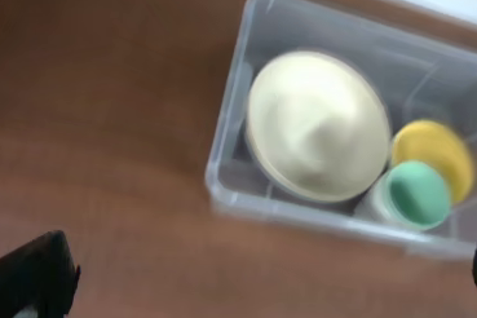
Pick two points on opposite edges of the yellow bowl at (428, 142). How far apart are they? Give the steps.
True span ≈ 11.8 cm
Edges: (398, 133), (473, 179)
Apparent span = √((473 − 398)² + (179 − 133)²) = 88 px
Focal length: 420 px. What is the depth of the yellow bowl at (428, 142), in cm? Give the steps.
Depth = focal length × true span ÷ apparent span = 420 × 11.8 ÷ 88 = 56.3 cm
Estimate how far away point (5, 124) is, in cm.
50.6
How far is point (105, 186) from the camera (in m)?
0.51
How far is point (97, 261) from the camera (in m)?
0.47
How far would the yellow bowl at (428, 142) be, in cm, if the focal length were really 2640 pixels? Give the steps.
Depth = focal length × true span ÷ apparent span = 2640 × 11.8 ÷ 88 = 354.0 cm
